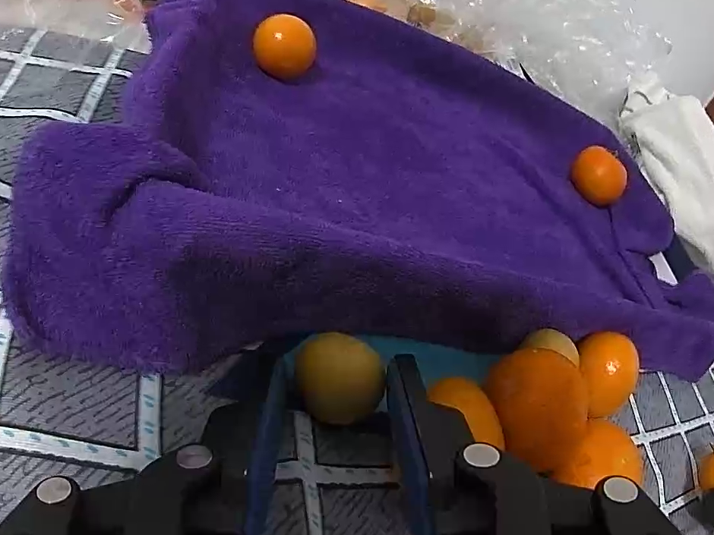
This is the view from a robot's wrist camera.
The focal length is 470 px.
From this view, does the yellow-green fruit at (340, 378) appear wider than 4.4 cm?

no

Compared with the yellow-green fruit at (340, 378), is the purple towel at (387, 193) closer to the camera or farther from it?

farther

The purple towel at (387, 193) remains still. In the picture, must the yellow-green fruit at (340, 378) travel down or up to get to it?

up

